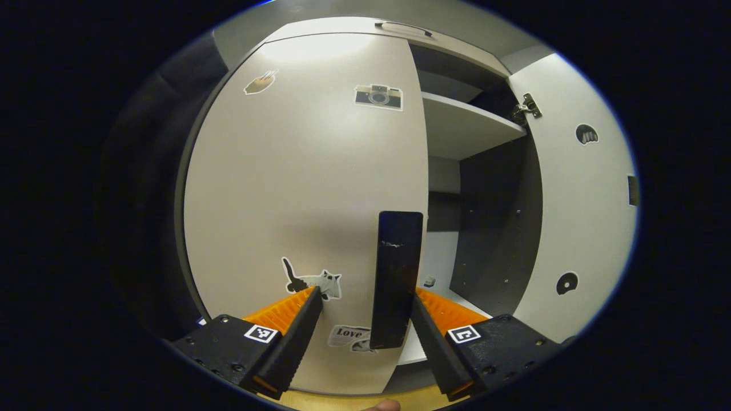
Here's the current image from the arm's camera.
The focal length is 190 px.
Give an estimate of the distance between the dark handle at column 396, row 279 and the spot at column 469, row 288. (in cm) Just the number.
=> 40.0
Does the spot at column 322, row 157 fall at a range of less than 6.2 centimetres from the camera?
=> no
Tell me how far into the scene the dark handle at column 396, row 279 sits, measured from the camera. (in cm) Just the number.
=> 11.3
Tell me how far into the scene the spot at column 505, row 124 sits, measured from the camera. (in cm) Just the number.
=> 20.5
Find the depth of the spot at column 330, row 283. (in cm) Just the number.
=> 13.9
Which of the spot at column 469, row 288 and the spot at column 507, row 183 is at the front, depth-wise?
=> spot at column 507, row 183
